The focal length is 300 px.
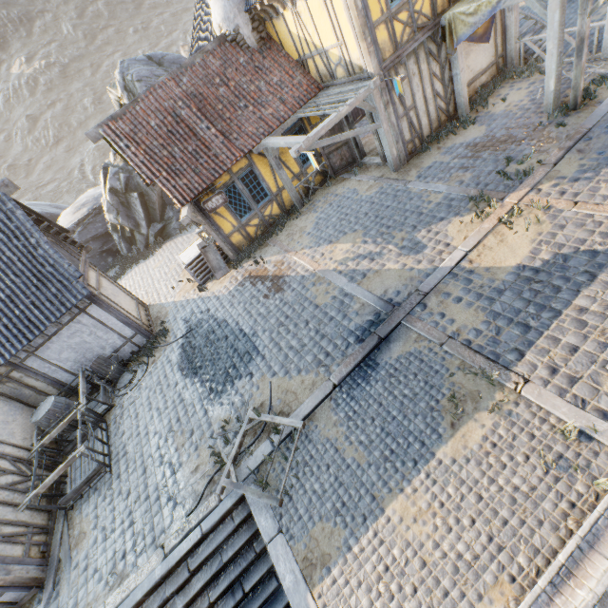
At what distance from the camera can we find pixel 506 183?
25.6ft

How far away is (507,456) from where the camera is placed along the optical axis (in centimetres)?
443

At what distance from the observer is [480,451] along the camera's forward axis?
4.62 meters

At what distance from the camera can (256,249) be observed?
11891mm

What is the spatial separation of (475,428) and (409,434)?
1023mm

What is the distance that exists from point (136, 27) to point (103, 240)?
8104 centimetres

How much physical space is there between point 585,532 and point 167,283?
14.8m

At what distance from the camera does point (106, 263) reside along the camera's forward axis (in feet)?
65.8

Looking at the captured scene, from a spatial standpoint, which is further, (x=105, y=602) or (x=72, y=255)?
(x=72, y=255)

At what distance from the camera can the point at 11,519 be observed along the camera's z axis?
7207 mm

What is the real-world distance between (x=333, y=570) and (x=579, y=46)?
482 inches

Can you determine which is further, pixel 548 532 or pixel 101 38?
pixel 101 38

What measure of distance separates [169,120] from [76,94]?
71.8m

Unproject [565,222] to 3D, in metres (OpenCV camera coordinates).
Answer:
(5.43, -1.69, 6.31)

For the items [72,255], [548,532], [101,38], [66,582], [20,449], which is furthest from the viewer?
[101,38]

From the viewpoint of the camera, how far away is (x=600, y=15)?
35.1ft

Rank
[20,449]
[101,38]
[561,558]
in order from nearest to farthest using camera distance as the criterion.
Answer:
1. [561,558]
2. [20,449]
3. [101,38]

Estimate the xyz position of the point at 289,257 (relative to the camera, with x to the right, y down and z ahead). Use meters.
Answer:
(-0.51, -1.59, 10.52)

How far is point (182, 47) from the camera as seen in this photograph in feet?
192

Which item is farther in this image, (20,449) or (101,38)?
(101,38)

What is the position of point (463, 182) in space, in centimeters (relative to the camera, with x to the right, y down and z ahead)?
(452, -344, 863)

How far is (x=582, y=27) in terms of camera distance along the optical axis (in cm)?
705

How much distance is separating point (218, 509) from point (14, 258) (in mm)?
8990
